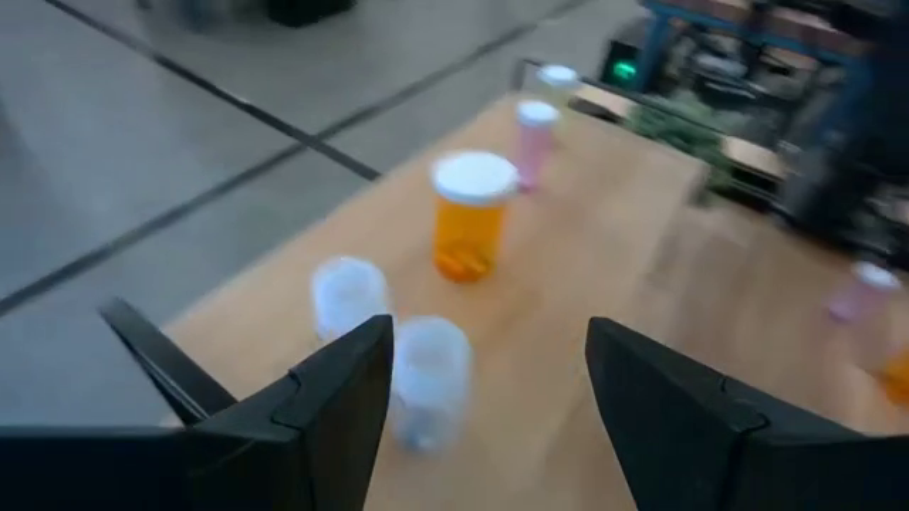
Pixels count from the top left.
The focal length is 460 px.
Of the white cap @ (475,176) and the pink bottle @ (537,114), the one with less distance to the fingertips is the white cap.
